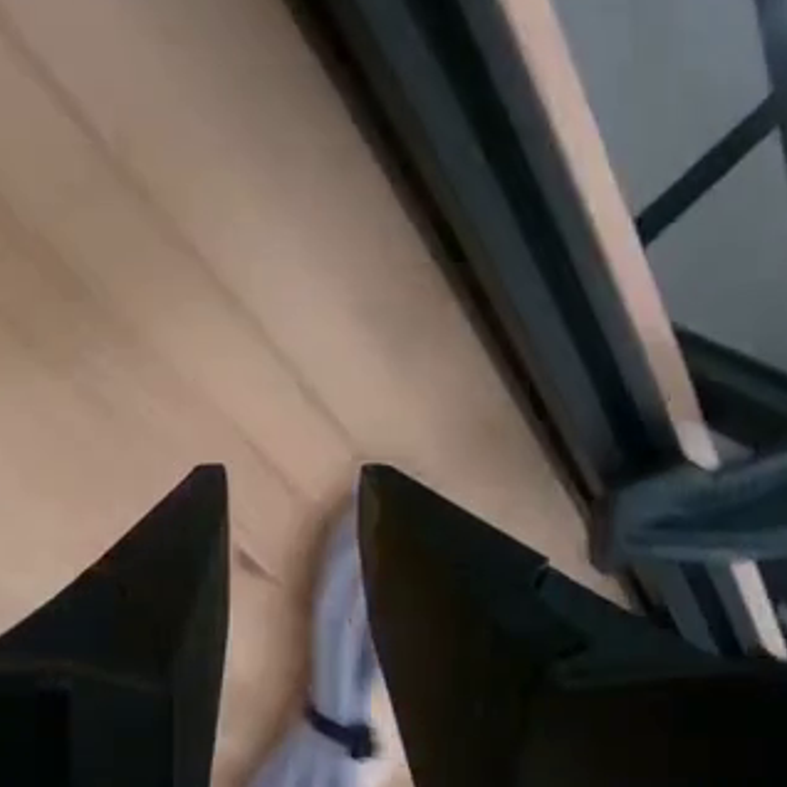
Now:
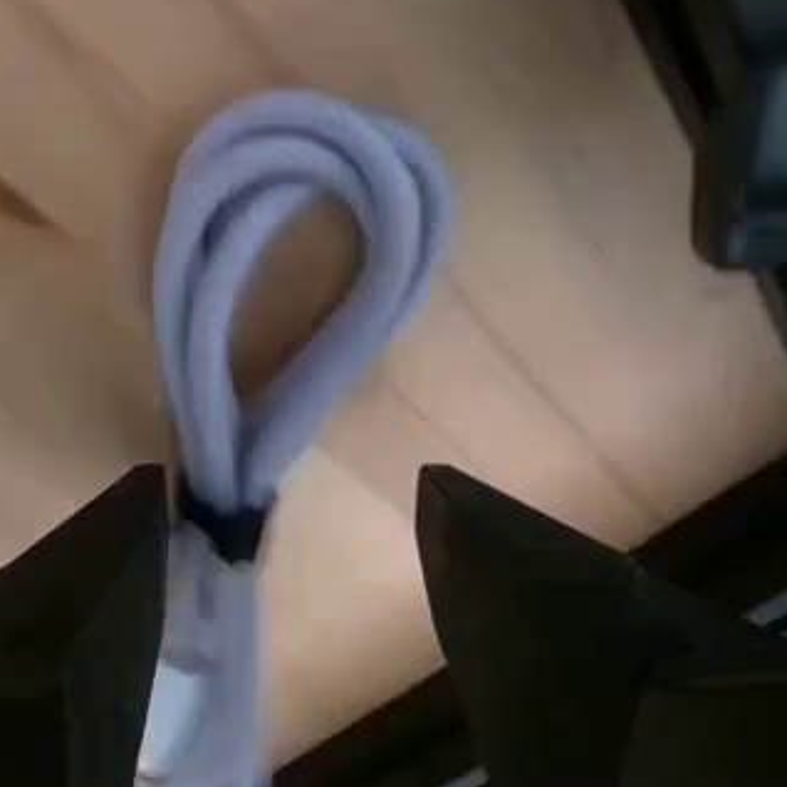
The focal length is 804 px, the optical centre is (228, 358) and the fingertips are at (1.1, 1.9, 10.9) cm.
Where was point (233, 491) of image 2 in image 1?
[360, 714]
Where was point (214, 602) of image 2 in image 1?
out of view
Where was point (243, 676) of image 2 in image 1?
out of view
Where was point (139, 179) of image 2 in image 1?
[305, 538]
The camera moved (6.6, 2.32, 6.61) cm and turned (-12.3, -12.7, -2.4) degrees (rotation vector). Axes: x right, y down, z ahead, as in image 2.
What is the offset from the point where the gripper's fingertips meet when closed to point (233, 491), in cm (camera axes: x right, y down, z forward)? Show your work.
Match in image 1: (360, 714)
Lens distortion: small
With the camera's turn undone = (360, 714) rotated by (12.3, 12.7, 2.4) degrees = (525, 546)
Disparity in x = 525 - 233 = 292 px
Pixels from centre = 525 - 228 = 297 px
Depth = (focal length * move right - pixels from centre * move ahead) / disparity = (804 * 6.6 - 297 * 6.61) / 292 = (5306.4 - 1963.17) / 292 = 3343.23 / 292 = 11.4 cm
Right of the camera = (x - centre x) * depth / focal length = (233 - 228) * 11.4 / 804 = 0.1 cm
Down from the camera = (y - centre y) * depth / focal length = (491 - 358) * 11.4 / 804 = 1.9 cm
Offset = (right, down, depth) - fingertips = (0.1, 1.9, 11.4) - (1.1, 1.9, 10.9) = (-1.0, 0.0, 0.5) cm
If I closed now, would that point be between the fingertips? maybe
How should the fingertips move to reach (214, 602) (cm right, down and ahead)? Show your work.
Match in image 1: out of view, so can't triangulate
Estimated depth ≈ 11.9 cm
Right of the camera = (x - centre x) * depth / focal length = (214 - 228) * 11.9 / 804 = -0.2 cm
Down from the camera = (y - centre y) * depth / focal length = (602 - 358) * 11.9 / 804 = 3.6 cm
Offset = (right, down, depth) - fingertips = (-0.2, 3.6, 11.9) - (1.1, 1.9, 10.9) = (-1.3, 1.7, 1.0) cm
If I closed now, would that point be between the fingertips? no
